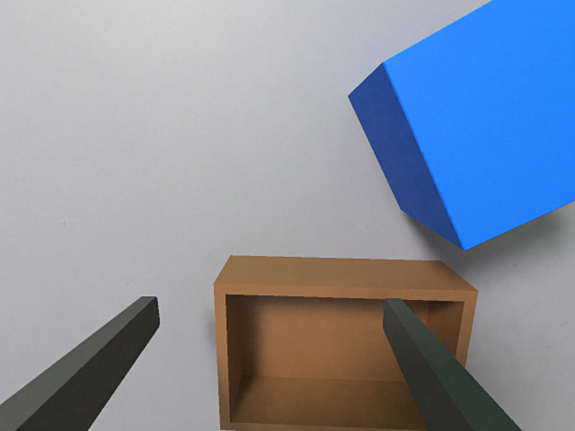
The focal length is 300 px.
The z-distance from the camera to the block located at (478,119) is 8.0 cm.
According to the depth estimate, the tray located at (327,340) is 15.9 cm from the camera.
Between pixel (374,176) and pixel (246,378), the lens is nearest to pixel (374,176).
